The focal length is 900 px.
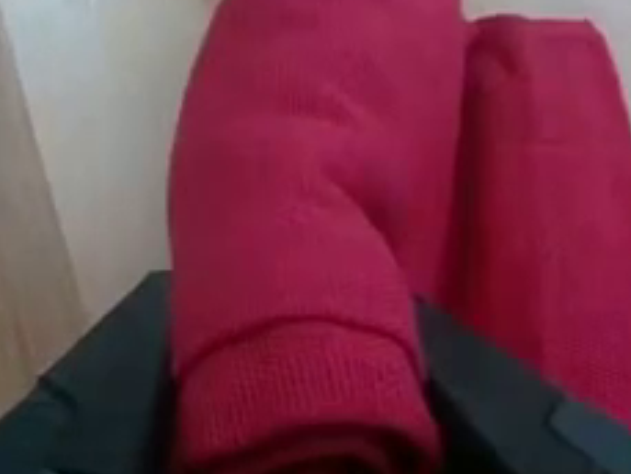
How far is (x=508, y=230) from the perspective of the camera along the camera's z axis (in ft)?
0.39

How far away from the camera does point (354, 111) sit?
103 millimetres

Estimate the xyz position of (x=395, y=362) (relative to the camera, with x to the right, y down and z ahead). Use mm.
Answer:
(6, 10, 77)

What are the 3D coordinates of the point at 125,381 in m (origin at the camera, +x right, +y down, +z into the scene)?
(-0.016, 0.012, 0.075)

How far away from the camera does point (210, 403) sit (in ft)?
0.24

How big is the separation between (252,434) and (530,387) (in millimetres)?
25

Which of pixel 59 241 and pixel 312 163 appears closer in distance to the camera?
pixel 312 163

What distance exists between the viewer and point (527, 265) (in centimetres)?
11.3

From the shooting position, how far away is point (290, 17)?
11.1cm

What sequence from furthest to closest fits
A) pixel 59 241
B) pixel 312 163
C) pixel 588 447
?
pixel 59 241, pixel 312 163, pixel 588 447

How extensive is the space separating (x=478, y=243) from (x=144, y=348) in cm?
5.2

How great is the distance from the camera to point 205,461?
2.76 inches

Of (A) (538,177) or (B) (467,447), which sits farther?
(A) (538,177)

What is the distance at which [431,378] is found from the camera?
82 millimetres

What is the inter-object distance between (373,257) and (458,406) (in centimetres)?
1.6

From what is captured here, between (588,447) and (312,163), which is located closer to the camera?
(588,447)

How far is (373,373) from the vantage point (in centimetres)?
7.5

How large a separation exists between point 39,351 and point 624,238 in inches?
2.92

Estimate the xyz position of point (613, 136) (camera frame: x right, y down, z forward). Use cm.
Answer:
(4.1, -1.4, 13.1)

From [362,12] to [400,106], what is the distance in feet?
0.05

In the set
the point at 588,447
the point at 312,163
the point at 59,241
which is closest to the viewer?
the point at 588,447

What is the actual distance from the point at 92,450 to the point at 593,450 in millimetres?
36

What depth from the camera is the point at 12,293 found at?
0.373 ft
